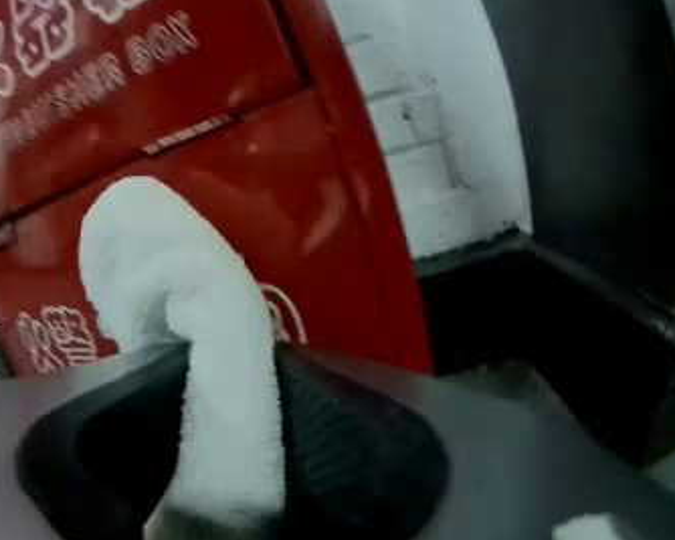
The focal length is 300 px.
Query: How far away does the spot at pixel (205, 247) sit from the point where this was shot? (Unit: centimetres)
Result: About 9.9 centimetres.
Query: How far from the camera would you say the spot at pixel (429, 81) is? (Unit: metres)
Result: Looks like 0.304 metres.
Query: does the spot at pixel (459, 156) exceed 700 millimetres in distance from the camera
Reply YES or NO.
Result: NO
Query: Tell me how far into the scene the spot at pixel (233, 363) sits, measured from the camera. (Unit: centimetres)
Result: Looks like 9.7 centimetres.
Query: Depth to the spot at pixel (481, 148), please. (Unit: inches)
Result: It's roughly 13.0 inches from the lens.
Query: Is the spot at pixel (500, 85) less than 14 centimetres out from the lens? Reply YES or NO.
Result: NO
